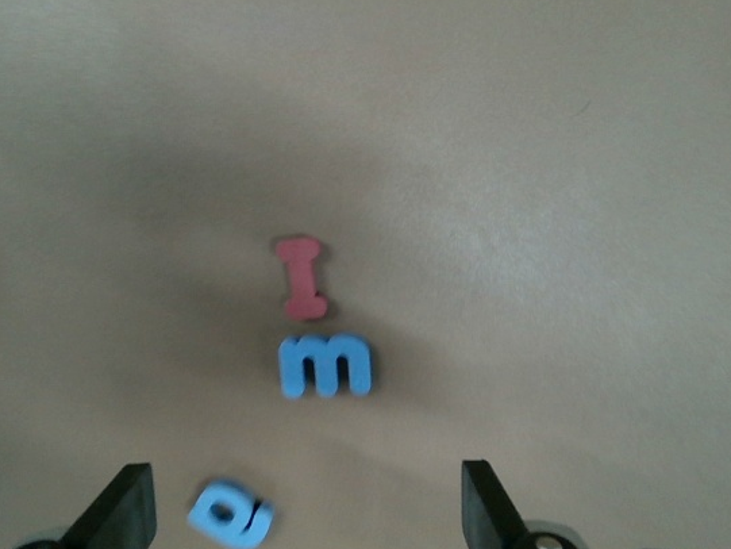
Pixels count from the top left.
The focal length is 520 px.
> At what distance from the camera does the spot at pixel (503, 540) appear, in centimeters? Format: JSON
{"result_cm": 11.4}
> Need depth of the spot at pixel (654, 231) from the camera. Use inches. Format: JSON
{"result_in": 8.2}
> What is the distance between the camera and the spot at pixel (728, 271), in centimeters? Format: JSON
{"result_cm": 21.0}
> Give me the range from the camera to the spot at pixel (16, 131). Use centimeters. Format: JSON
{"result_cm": 20.4}
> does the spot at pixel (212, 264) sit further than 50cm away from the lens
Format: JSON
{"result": false}
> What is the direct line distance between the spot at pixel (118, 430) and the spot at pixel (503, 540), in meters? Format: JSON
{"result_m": 0.178}
